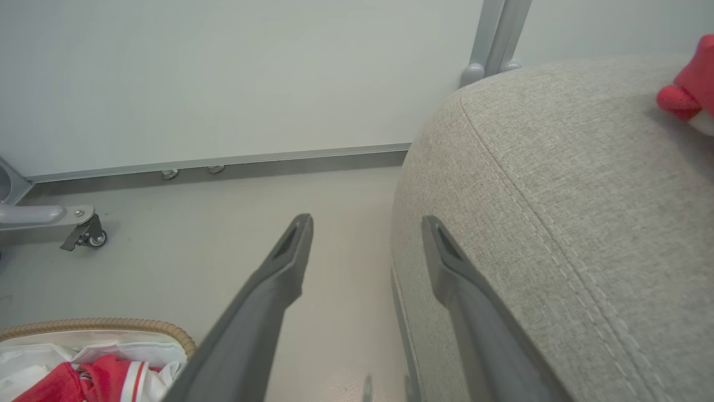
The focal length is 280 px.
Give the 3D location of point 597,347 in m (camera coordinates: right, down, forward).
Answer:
(0.094, 0.058, 0.103)

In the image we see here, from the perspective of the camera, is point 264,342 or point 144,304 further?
point 144,304

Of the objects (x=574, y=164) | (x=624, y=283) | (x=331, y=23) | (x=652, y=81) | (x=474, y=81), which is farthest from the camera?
(x=474, y=81)

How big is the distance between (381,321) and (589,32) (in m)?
0.602

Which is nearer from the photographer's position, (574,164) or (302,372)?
(574,164)

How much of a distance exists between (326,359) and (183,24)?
537 mm

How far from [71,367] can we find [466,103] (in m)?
0.488

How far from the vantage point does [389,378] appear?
0.368 metres

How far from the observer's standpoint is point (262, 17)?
40.1 cm

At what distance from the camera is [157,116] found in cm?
49.8

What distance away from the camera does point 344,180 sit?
0.628 m

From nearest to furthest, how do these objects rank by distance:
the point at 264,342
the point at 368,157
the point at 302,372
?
the point at 264,342
the point at 302,372
the point at 368,157

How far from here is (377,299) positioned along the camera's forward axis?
44.3 centimetres

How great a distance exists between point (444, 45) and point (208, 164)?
52.3cm

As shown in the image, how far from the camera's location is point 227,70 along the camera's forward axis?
45.3 centimetres

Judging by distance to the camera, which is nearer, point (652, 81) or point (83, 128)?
point (652, 81)

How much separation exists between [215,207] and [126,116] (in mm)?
231

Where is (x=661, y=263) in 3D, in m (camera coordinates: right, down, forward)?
(0.122, 0.025, 0.104)

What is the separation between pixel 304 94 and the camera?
0.497 meters

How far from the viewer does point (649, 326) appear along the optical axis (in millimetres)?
95

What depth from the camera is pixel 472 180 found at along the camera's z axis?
0.178 m

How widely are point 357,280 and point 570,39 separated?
0.560 meters

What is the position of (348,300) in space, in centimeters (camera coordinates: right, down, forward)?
(-1.2, 16.2, 44.3)
